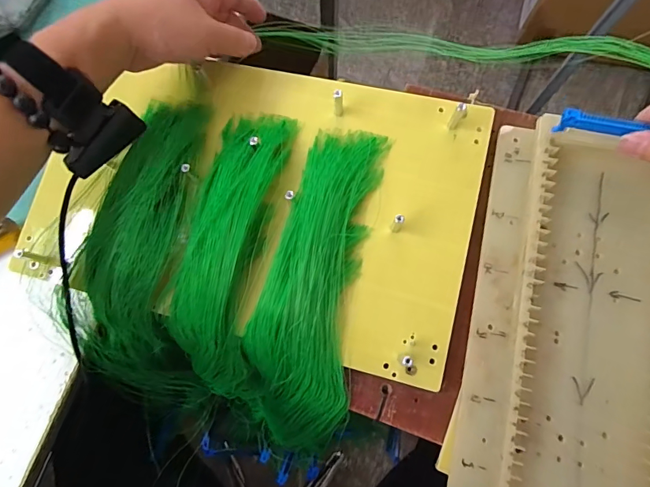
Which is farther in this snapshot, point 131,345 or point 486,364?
point 131,345

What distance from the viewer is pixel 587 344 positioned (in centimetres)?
34.3

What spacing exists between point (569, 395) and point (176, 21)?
0.411 m

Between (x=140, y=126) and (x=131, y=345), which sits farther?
(x=131, y=345)

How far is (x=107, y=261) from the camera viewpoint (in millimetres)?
330

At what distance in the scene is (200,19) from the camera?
0.314 metres

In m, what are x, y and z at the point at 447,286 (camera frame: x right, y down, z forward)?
(0.098, 0.035, 0.346)

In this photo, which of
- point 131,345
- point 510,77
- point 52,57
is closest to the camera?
point 52,57

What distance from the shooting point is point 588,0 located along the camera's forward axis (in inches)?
37.10

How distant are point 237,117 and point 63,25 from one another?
15.3 cm

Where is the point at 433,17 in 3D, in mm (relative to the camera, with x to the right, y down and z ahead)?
(307, -649, 1223)

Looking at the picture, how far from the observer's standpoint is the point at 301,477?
96.6 cm

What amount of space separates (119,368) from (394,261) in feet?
0.959

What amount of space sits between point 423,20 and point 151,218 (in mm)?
1177

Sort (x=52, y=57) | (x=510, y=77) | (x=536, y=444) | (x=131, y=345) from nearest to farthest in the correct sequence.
(x=52, y=57) → (x=536, y=444) → (x=131, y=345) → (x=510, y=77)

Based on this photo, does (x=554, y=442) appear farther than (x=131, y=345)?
No

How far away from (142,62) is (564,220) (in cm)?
36.8

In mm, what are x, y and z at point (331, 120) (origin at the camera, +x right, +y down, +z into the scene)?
(5, -111, 377)

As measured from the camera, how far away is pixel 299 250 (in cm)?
32.2

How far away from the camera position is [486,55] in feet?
1.283

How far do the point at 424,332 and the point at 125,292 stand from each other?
0.247m

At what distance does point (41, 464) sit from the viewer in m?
0.369

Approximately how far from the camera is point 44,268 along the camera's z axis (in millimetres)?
361
